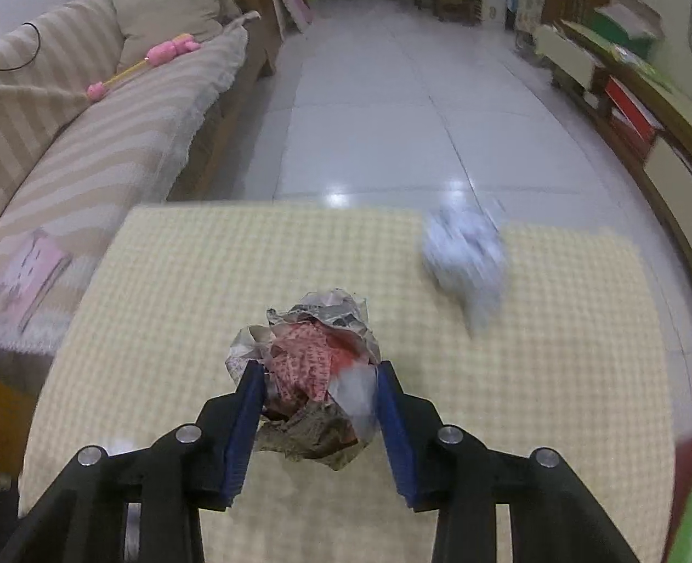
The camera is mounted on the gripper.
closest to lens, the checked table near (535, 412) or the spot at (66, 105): The checked table near (535, 412).
